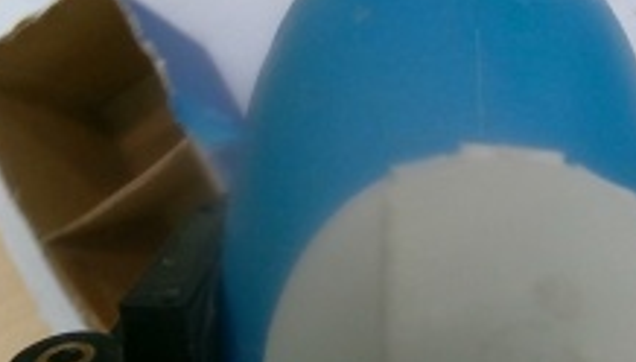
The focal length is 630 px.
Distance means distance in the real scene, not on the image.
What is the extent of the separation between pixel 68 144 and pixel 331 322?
1.318ft

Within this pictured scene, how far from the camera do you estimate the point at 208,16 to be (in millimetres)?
495

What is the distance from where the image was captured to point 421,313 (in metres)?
0.052

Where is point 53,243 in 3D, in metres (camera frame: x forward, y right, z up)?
(0.341, -0.138, -0.033)

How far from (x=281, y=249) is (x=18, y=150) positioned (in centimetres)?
33.7

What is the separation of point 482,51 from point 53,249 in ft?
1.041

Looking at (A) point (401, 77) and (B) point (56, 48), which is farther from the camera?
(B) point (56, 48)

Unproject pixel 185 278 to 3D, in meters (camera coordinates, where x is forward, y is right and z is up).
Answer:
(0.080, -0.016, -0.012)

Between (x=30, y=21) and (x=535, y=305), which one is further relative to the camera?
(x=30, y=21)

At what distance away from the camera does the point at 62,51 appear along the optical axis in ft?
1.246

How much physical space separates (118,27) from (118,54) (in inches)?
1.54

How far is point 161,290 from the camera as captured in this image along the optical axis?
7.7 centimetres

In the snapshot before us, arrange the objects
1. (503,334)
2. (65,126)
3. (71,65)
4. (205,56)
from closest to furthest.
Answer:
(503,334), (71,65), (65,126), (205,56)

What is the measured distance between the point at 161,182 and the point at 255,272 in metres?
0.294

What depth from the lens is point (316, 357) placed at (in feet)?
0.186

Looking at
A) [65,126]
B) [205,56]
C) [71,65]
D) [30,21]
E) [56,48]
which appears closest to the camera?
[30,21]

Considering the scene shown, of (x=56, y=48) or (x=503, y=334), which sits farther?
(x=56, y=48)

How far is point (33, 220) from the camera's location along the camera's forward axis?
0.340m

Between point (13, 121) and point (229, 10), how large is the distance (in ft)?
0.611

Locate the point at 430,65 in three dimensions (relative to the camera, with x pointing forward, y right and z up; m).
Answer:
(0.067, 0.012, 0.012)

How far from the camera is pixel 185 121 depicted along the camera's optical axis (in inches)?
13.01

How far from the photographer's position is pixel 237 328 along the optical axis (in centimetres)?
7.7

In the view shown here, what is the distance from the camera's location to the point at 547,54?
0.223ft
